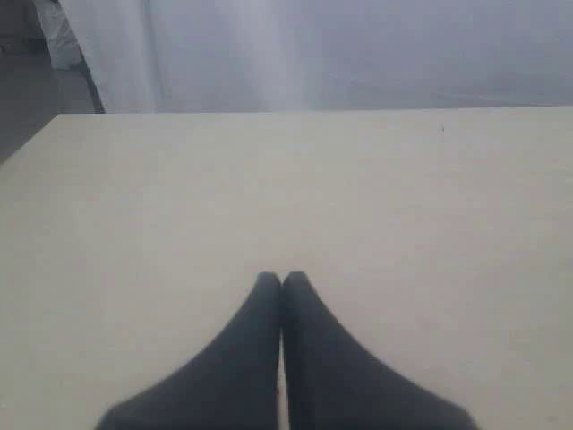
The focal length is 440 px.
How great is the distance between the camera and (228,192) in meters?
0.521

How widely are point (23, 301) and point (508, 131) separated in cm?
62.7

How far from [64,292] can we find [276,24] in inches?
22.90

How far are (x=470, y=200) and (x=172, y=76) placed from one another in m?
0.606

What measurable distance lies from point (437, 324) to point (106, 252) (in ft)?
1.012

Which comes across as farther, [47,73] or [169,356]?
[47,73]

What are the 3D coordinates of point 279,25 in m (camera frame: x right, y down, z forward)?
(-0.009, -0.301, 0.785)

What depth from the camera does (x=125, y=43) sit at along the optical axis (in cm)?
82.2

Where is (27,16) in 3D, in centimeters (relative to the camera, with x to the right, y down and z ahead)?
(-113.9, -79.0, 196.8)

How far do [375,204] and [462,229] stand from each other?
92 mm

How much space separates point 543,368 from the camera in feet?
1.013

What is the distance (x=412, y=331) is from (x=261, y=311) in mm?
277

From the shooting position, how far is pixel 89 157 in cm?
61.1

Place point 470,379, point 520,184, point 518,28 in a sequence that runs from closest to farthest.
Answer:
point 470,379, point 520,184, point 518,28

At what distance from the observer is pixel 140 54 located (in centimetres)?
83.3

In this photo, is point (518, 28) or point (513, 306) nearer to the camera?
point (513, 306)

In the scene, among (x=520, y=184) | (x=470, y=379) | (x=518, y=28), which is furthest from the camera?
(x=518, y=28)

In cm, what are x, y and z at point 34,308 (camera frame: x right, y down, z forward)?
(-20.8, 9.4, 37.1)

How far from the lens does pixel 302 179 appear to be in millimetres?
539

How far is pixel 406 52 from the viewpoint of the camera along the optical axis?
80.1cm

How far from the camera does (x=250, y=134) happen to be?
658 mm

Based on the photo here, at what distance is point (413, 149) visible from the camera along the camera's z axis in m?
0.598

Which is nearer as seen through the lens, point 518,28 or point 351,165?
point 351,165
